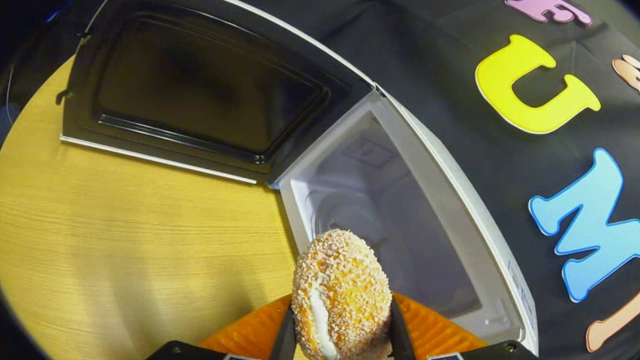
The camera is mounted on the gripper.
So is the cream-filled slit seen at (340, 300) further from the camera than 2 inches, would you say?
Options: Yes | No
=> Yes
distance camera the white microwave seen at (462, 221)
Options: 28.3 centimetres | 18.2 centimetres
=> 18.2 centimetres
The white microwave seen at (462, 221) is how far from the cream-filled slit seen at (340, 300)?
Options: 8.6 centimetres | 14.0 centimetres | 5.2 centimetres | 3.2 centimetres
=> 14.0 centimetres
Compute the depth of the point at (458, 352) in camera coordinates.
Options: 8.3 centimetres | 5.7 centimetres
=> 5.7 centimetres
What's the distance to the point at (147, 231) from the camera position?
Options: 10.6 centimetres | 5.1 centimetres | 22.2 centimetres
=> 22.2 centimetres
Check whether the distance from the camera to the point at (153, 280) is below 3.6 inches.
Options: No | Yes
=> No
